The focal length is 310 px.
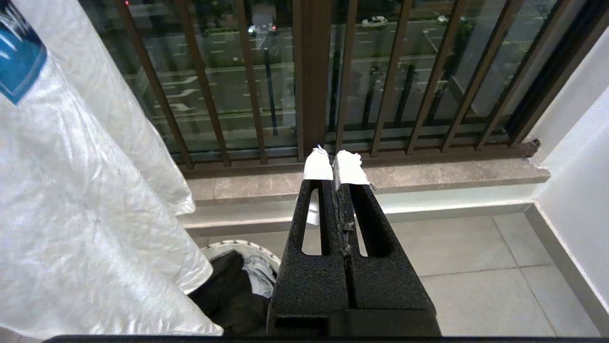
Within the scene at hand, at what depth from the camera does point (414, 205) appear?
4.060 feet

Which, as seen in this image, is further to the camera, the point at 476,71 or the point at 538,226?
the point at 538,226

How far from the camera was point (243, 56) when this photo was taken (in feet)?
2.954

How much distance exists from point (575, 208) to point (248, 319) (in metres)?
1.169

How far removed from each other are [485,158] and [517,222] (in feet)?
1.277

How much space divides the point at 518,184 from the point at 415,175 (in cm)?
38.3

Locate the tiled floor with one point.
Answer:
(476,267)

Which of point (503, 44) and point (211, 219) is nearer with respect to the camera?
point (503, 44)

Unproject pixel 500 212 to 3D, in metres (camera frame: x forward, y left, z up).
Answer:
(1.300, -0.834, -0.173)

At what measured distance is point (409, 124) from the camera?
111.7 centimetres

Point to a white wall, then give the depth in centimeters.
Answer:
(575,181), 105.5 centimeters

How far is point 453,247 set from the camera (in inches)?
48.29

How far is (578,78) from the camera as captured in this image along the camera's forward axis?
93.0cm

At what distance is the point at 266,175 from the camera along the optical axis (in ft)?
3.639

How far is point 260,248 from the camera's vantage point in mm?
852

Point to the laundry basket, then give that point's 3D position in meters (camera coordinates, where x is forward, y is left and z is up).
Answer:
(238,245), at (0.881, 0.193, -0.211)

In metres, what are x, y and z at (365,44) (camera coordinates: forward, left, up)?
(0.883, -0.173, 0.369)

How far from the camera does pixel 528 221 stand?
4.227ft

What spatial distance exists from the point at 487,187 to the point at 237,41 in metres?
1.043
